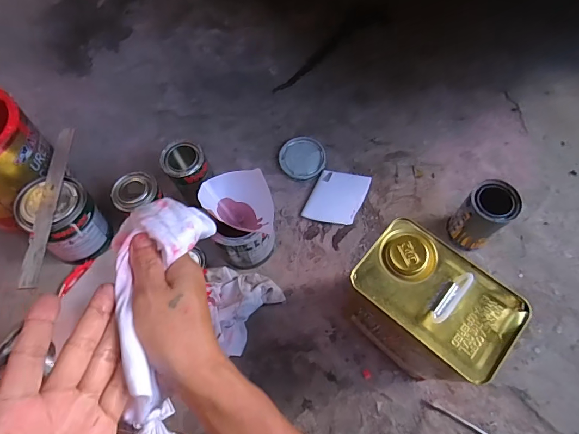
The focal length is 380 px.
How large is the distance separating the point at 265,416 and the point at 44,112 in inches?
32.46

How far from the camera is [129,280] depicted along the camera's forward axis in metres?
0.314

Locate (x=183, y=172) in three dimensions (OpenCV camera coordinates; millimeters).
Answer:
(-174, -74, 629)

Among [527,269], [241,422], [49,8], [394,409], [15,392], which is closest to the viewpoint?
[15,392]

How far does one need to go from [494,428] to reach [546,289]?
23.5 centimetres

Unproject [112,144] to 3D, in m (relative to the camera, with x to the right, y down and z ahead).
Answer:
(-0.364, -0.151, 0.788)

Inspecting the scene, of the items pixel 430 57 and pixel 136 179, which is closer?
pixel 136 179

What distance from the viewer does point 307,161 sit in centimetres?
74.4

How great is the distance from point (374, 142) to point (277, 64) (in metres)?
0.283

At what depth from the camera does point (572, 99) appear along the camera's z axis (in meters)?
0.726

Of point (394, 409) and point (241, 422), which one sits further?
point (394, 409)

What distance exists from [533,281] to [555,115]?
342mm

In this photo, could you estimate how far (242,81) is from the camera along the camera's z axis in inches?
32.57

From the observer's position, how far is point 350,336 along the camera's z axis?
2.097 feet

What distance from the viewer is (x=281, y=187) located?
2.441 ft

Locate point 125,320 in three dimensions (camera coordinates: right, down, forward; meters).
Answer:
(-0.121, 0.076, 0.290)

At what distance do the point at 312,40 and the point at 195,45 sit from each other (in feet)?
0.890

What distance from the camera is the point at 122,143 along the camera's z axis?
2.587ft

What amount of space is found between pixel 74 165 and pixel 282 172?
0.417 meters

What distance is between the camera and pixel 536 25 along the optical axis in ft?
2.397

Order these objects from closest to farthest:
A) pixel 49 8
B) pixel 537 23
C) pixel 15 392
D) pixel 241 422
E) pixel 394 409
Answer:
pixel 15 392 → pixel 241 422 → pixel 394 409 → pixel 537 23 → pixel 49 8

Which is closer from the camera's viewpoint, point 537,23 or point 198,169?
point 198,169

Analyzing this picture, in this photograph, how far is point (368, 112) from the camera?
2.580ft
